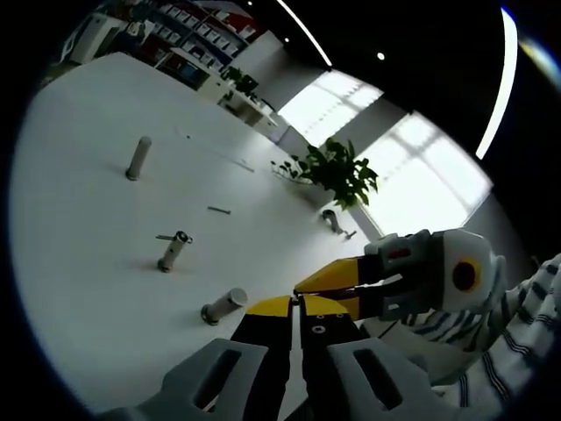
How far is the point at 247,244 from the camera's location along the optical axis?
1.088ft

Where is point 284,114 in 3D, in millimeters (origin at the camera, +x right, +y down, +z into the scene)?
(-207, -2340, 3888)

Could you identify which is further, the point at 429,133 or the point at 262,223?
the point at 429,133

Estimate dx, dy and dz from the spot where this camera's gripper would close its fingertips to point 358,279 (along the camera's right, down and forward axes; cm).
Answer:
(4.5, -1.0, 1.3)

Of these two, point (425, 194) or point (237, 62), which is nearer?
point (425, 194)

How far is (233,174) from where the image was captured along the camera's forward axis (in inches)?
18.71

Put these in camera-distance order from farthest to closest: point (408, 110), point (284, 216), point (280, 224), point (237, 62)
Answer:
point (237, 62)
point (408, 110)
point (284, 216)
point (280, 224)

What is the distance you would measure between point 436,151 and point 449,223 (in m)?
1.073

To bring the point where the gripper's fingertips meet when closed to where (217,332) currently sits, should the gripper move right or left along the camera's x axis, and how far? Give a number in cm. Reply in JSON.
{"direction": "left", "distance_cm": 9.0}

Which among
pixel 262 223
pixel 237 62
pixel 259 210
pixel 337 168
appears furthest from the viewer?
pixel 237 62

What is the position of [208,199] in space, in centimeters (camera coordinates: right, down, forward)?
(-15.9, -2.9, 32.1)

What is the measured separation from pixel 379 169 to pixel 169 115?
2694 millimetres

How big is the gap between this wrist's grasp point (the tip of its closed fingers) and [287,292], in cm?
22.6

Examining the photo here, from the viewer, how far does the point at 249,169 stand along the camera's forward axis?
587 mm

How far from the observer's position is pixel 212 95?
7.045 ft

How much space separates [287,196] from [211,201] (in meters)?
0.412

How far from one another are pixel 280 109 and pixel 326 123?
57.23 inches

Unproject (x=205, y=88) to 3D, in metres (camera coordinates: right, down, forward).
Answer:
(-1.276, -1.840, 2.013)

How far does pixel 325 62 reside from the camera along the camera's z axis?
137.63 inches

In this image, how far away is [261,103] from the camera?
3337mm

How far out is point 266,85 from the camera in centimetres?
460.0

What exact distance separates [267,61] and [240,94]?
9.090 ft

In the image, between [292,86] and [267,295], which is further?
[292,86]

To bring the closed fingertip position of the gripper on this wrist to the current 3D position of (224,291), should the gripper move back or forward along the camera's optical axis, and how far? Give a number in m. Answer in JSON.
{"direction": "forward", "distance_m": 0.106}

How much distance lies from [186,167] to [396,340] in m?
2.769

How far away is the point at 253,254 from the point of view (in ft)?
1.066

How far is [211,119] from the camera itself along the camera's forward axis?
622 millimetres
